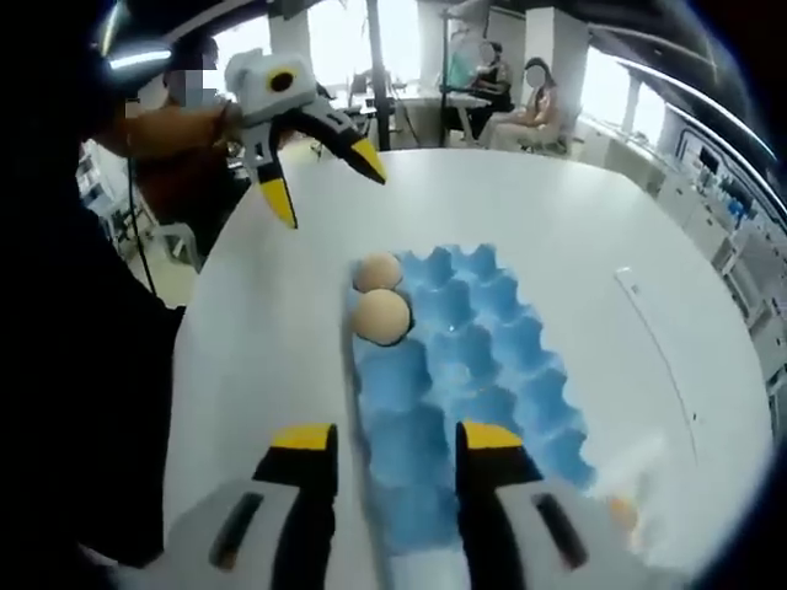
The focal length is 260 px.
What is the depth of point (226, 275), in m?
0.280
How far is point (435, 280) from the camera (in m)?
0.227
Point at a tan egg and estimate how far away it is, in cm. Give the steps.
Pixel: (381, 316)
Edges: (358, 305), (407, 329)
Size in pixels = sqrt((407 - 358)^2 + (329 - 305)^2) = 55 px
True size: about 3.8 cm
Depth = focal length * true size / size in pixels = 260 * 3.8 / 55 = 18.0 cm
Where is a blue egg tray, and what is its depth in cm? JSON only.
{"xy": [471, 361], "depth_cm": 17.4}
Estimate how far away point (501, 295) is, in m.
0.213
